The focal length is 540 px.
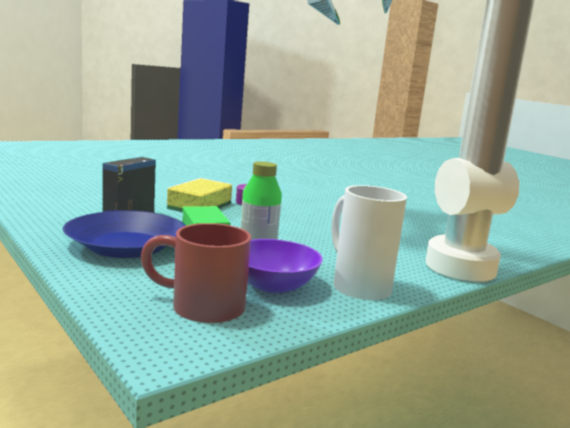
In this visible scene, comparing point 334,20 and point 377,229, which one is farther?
point 334,20

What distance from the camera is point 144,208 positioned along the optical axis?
802mm

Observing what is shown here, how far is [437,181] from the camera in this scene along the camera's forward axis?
697 mm

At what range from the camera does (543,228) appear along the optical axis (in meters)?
0.963

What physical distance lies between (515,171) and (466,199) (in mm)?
82

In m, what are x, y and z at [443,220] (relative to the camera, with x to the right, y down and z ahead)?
(0.280, 0.011, 0.949)

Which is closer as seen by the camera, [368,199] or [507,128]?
[368,199]

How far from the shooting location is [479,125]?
64.1 centimetres

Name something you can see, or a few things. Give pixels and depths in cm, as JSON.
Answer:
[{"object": "plate", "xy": [120, 231], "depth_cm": 72.6}, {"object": "mug", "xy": [367, 240], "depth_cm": 57.7}, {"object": "sponge", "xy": [198, 194], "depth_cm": 83.1}, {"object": "box", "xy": [129, 184], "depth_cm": 76.3}]

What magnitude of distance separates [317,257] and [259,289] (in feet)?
0.252

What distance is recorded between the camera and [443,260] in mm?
678

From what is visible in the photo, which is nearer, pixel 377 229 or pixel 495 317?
pixel 377 229

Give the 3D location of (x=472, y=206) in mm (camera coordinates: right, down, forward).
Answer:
(229, -9, 651)

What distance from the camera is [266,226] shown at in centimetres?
67.3

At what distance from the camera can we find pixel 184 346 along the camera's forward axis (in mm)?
470

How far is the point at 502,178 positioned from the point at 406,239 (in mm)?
204

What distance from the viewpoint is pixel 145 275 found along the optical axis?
23.90 inches

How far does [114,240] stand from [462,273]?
43.8cm
